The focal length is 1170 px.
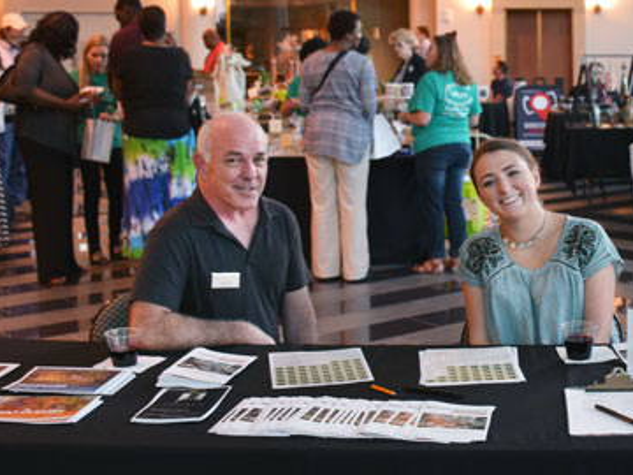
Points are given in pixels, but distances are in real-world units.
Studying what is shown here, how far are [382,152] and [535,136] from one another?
26.1ft

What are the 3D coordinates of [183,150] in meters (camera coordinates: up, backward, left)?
(0.54, -7.29, 0.82)

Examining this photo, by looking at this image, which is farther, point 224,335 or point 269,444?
point 224,335

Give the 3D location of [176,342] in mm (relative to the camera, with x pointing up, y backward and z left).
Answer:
(-235, -2658, 313)

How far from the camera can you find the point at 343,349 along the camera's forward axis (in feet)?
8.26

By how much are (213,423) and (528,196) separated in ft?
3.70

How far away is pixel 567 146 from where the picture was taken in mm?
10313

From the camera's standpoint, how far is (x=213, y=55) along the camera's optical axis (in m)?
9.51

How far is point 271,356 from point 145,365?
0.26 m

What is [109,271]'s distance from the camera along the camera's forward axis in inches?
288

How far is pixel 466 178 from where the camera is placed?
7673 millimetres

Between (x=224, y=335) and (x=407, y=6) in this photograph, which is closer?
(x=224, y=335)

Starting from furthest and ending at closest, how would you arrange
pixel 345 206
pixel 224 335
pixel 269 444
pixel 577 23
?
pixel 577 23 → pixel 345 206 → pixel 224 335 → pixel 269 444

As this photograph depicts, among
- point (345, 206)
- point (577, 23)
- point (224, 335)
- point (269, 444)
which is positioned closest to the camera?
point (269, 444)

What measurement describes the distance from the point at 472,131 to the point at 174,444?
607 centimetres

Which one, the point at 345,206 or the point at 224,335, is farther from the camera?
the point at 345,206

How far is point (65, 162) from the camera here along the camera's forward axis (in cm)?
683

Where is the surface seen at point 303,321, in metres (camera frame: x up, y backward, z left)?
(-0.22, -3.14, 0.03)

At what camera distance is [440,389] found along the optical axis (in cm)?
220

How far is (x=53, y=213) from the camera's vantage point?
6777 millimetres

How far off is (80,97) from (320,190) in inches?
57.8

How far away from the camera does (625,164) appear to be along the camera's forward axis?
32.8 feet

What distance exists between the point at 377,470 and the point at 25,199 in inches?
401
